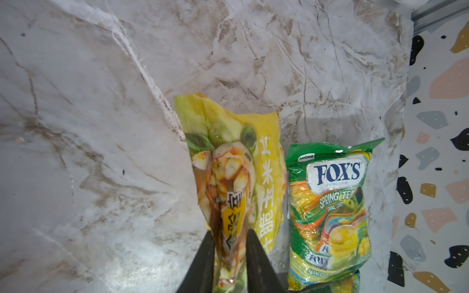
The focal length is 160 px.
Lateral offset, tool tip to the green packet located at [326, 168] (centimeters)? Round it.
Right: 11 cm.

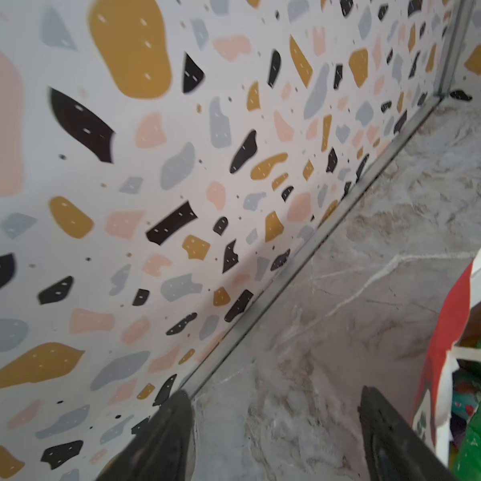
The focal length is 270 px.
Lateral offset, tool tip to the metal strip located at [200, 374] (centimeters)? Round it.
Left: 11 cm.

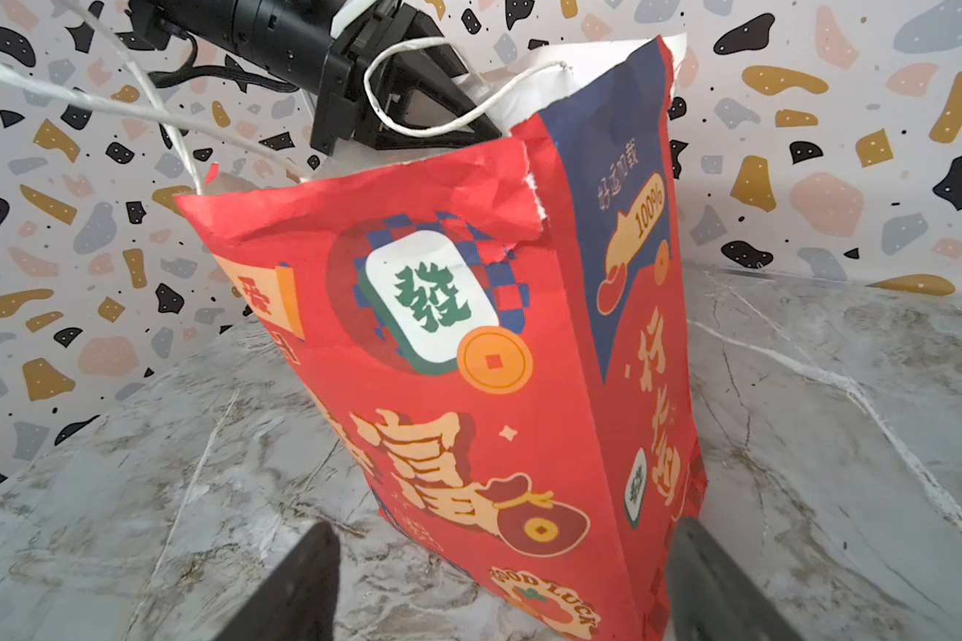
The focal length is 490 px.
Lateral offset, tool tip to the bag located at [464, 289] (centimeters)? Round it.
Left: 1 cm.

